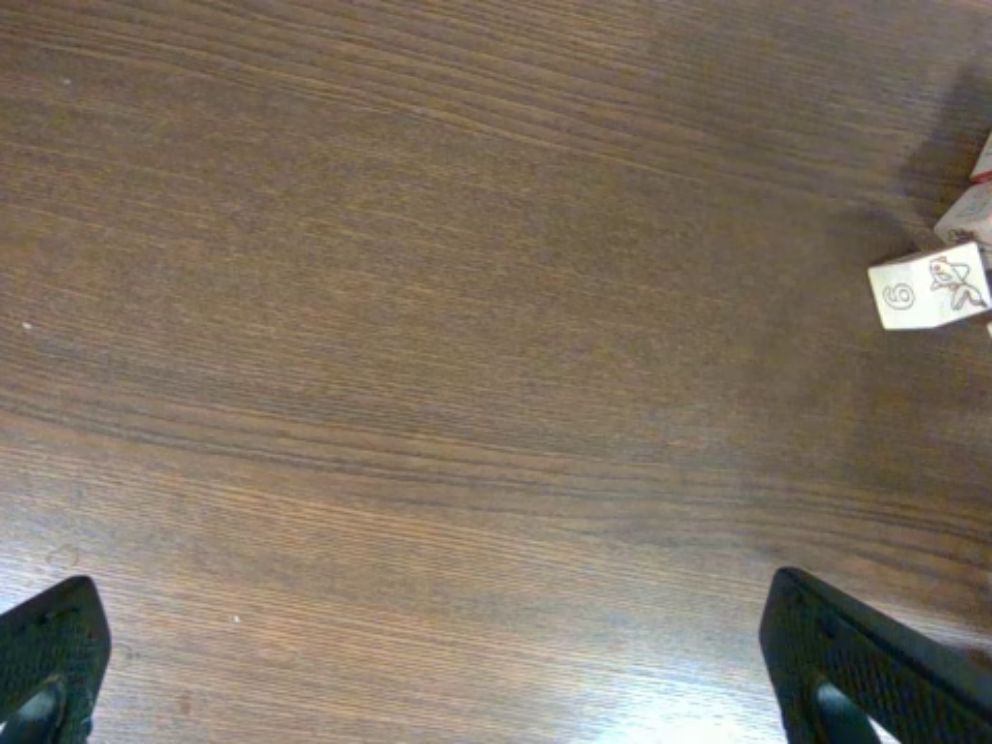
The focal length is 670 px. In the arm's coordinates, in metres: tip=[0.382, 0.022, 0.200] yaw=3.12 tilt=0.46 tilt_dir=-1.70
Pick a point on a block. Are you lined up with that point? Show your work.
Block: at (931, 288)
Spot straight below the gripper: (412, 446)
Offset right in the picture ≈ 0.222 m
Offset up in the picture ≈ 0.073 m
Picture right, in the arm's axes = (cos(yaw), sin(yaw)) = (cos(3.12), sin(3.12)) = (-1.000, 0.022)
Picture up, in the arm's axes = (-sin(yaw), cos(yaw)) = (-0.022, -1.000)
Move = offset right * picture right + offset up * picture up = 0.222 * (-1.000, 0.022) + 0.073 * (-0.022, -1.000) = (-0.224, -0.068) m
Goal = tip + move = (0.382, 0.022) + (-0.224, -0.068) = (0.158, -0.046) m
Length of the move = sqrt((-0.224)^2 + (-0.068)^2) = 0.234 m
Lined up (within 0.02 m)? 0.234 >= 0.02, so no
